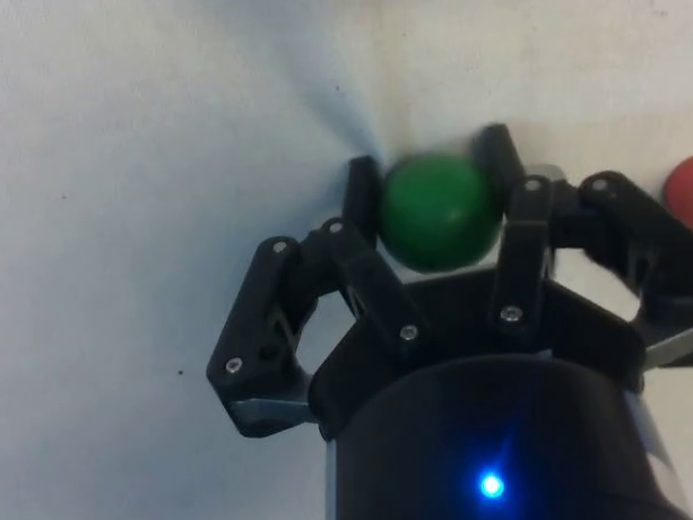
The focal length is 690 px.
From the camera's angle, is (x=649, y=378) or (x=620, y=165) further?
(x=649, y=378)

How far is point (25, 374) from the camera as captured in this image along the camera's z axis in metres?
0.314

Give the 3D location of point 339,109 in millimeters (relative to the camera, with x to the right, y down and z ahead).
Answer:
(-2, -53, 243)

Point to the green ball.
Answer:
(438, 210)

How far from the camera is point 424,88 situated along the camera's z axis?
24.1 centimetres

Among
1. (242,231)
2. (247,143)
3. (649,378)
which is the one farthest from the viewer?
(649,378)

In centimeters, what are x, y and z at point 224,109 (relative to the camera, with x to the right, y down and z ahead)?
(-4.3, -5.3, 24.2)

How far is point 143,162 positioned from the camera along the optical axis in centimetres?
25.3

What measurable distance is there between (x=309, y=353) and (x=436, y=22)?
0.511ft

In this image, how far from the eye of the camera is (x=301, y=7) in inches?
8.75

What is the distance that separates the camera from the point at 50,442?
0.342m

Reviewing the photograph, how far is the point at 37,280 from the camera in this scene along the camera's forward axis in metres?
0.283

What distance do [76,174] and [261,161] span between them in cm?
6.8

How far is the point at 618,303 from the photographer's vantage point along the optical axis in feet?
1.003

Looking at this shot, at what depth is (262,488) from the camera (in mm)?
374

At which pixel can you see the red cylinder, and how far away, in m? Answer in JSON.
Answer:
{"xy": [690, 182], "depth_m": 0.256}

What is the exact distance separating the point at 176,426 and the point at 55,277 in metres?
0.101

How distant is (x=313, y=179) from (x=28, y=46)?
0.341ft

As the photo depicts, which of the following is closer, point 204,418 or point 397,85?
point 397,85
